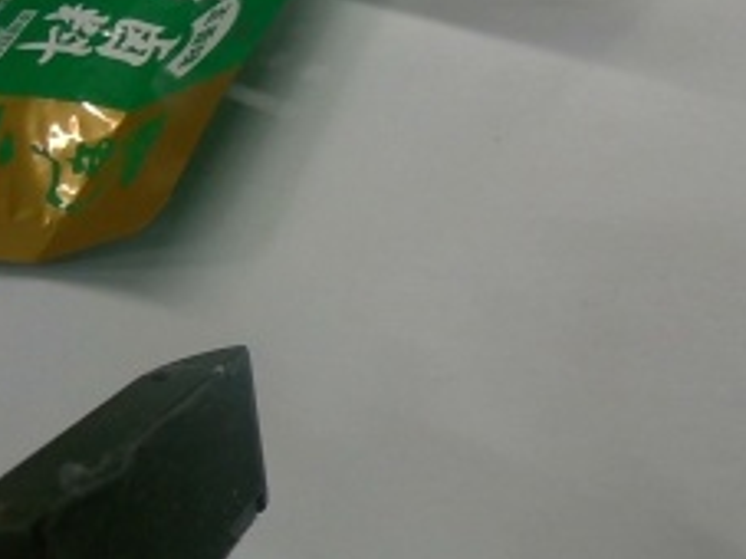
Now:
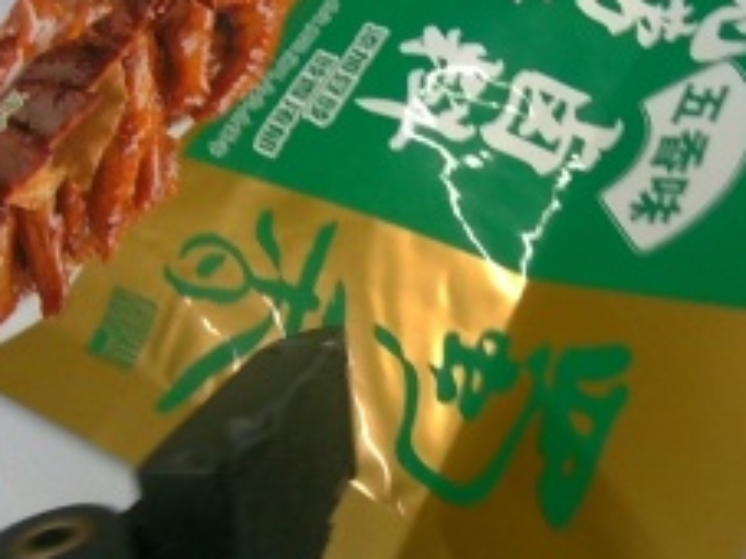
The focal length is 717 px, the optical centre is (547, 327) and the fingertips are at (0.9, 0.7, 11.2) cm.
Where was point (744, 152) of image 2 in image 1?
[230, 25]
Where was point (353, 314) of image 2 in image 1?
[17, 143]
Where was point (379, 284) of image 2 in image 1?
[34, 126]
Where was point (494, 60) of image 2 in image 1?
[104, 15]
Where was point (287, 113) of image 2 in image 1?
out of view
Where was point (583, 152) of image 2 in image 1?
[160, 52]
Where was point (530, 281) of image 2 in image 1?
[127, 112]
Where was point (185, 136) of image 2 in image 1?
out of view
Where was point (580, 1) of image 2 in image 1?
out of view
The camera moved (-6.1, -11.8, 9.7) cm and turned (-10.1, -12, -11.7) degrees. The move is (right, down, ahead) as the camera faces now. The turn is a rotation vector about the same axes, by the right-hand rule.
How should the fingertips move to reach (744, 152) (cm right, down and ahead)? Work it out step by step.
In image 1: (230, 25)
Lens distortion: small
Without the rotation = (230, 25) rotated by (10.1, 12, 11.7) degrees = (455, -160)
Shift in y = -160 − 152 = -312 px
Pixels from centre = -160 − 327 = -487 px
Depth = (focal length × move down − pixels from centre × move ahead) / shift = (717 × (-11.8) − (-487) × 9.7) / (-312) = (-8460.6 − (-4723.9)) / (-312) = -3736.7 / (-312) = 12.0 cm
Right of the camera = (x − centre x) × depth / focal length = (744 − 547) × 12.0 / 717 = 3.3 cm
Down from the camera = (y − centre y) × depth / focal length = (152 − 327) × 12.0 / 717 = -2.9 cm
Offset = (right, down, depth) − fingertips = (3.3, -2.9, 12.0) − (0.9, 0.7, 11.2) = (2.4, -3.6, 0.8) cm
Is that point where the fingertips would close? no
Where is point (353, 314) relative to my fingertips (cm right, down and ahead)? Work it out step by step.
In image 1: (17, 143)
Lens distortion: small
Without the rotation = (17, 143) rotated by (10.1, 12, 11.7) degrees = (248, -55)
Shift in y = -55 − 314 = -369 px
Pixels from centre = -55 − 327 = -382 px
Depth = (focal length × move down − pixels from centre × move ahead) / shift = (717 × (-11.8) − (-382) × 9.7) / (-369) = (-8460.6 − (-3705.4)) / (-369) = -4755.2 / (-369) = 12.9 cm
Right of the camera = (x − centre x) × depth / focal length = (353 − 547) × 12.9 / 717 = -3.5 cm
Down from the camera = (y − centre y) × depth / focal length = (314 − 327) × 12.9 / 717 = -0.2 cm
Offset = (right, down, depth) − fingertips = (-3.5, -0.2, 12.9) − (0.9, 0.7, 11.2) = (-4.4, -0.9, 1.7) cm
Is that point where the fingertips would close? no
